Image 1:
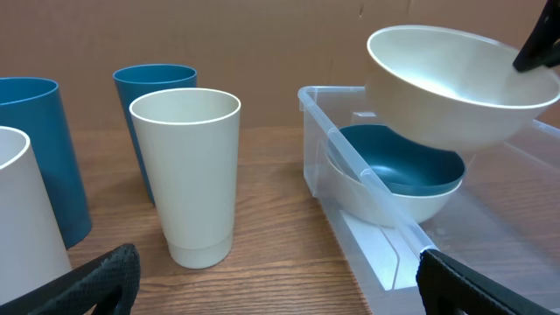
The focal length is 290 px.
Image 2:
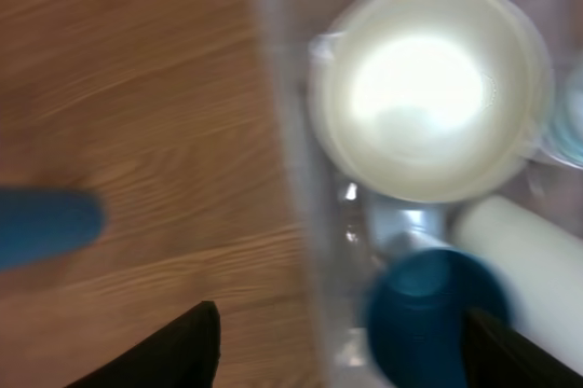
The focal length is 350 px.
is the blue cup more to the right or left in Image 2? left
